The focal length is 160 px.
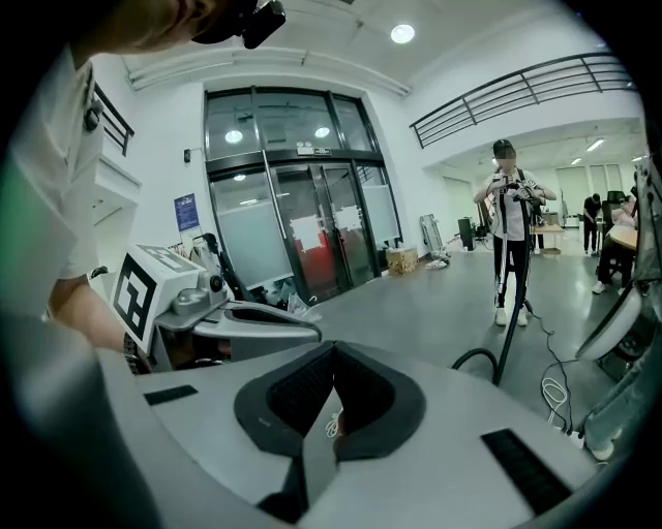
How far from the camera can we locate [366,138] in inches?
125.50

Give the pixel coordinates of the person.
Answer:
[512,228]

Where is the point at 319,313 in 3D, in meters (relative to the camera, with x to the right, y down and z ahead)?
(-0.230, 0.803, 2.384)

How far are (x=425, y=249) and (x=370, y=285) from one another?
1.936 meters

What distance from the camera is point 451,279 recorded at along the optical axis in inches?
91.37

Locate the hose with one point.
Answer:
[503,358]

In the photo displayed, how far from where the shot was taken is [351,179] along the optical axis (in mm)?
2980

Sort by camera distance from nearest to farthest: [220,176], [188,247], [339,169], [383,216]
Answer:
[188,247], [220,176], [339,169], [383,216]

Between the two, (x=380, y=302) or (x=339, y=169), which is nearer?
(x=380, y=302)

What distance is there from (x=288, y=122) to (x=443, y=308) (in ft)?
13.483

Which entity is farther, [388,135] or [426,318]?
[388,135]

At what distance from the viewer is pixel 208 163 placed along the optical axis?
5.841ft

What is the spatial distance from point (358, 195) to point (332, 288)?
1.959m

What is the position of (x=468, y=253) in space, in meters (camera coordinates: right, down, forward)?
(3.459, -0.233, 3.301)

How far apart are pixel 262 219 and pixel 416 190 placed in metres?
3.594

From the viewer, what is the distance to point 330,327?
1958mm

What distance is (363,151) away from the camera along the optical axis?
9.878 ft

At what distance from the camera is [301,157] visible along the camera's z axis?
2423mm

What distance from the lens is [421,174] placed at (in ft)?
11.751
